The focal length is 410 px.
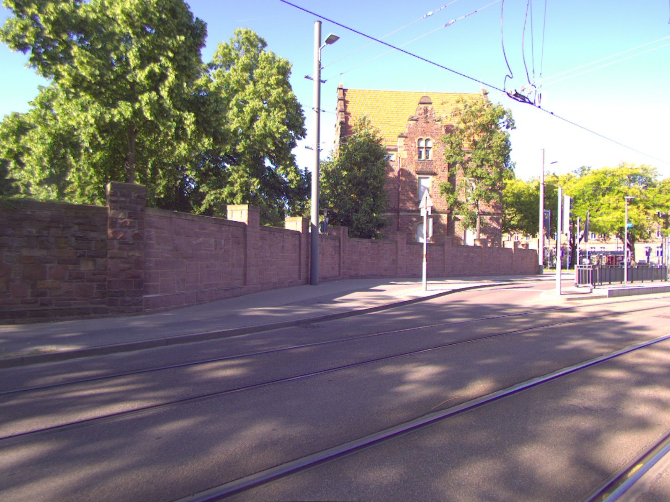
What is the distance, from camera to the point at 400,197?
43730mm

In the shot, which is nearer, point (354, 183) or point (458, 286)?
point (458, 286)

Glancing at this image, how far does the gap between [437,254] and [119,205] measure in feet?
72.2

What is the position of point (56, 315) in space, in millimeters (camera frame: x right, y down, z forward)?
(-5566, 1239, 8007)

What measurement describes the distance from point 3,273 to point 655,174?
61.1 metres

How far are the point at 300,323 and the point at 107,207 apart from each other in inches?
186

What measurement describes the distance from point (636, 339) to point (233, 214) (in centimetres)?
1046

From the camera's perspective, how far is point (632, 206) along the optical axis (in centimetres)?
4825

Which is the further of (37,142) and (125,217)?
(37,142)

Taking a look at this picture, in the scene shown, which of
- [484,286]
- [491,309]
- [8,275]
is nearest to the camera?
[8,275]

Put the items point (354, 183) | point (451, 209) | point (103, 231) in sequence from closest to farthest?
point (103, 231) < point (354, 183) < point (451, 209)

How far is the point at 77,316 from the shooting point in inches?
324

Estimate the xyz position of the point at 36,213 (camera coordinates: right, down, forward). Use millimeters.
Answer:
(-5855, -709, 7869)

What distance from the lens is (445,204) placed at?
134ft

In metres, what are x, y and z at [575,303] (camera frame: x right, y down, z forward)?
(7.95, 1.66, 14.01)

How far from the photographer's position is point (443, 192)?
4004 cm

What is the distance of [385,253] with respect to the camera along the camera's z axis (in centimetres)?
2396

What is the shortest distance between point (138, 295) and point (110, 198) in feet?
6.80

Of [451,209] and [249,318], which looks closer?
[249,318]

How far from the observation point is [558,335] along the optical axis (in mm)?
8153

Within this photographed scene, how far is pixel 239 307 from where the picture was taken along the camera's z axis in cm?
997

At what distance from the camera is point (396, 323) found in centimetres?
929

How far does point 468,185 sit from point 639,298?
82.9ft
